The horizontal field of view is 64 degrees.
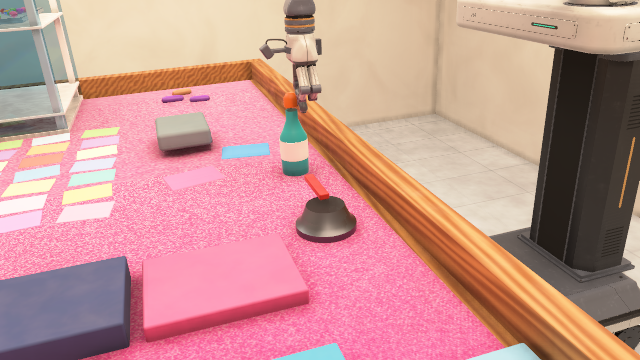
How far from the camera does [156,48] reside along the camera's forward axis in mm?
3210

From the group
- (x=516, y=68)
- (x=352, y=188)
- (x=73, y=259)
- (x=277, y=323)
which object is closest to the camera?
(x=277, y=323)

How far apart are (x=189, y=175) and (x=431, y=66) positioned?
3051 mm

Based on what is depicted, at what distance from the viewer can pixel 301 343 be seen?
2.107 feet

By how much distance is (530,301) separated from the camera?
608 mm

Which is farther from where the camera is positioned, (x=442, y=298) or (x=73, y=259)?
(x=73, y=259)

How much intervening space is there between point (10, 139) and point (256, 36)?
2138 mm

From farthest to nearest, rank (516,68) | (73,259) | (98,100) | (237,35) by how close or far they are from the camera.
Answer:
1. (237,35)
2. (516,68)
3. (98,100)
4. (73,259)

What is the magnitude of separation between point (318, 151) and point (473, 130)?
2.540 meters

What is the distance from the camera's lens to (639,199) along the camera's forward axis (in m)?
2.374

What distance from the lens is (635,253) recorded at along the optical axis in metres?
2.122

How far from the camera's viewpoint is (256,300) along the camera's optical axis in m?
0.688

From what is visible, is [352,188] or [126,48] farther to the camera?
[126,48]

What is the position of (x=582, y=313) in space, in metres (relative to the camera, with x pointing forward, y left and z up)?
(0.584, -0.298, -0.152)

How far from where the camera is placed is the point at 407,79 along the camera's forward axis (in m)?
3.837

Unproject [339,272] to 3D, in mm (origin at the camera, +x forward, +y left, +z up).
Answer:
(780, -30, -140)

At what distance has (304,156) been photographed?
1114 millimetres

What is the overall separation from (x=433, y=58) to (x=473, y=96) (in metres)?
0.522

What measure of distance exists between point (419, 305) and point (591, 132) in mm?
982

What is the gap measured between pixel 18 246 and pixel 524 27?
118.9 cm

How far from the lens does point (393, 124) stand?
12.578ft

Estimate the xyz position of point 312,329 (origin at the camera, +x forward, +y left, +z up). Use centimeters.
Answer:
(66.5, 1.0, -19.4)

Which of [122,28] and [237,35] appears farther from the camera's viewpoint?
[237,35]
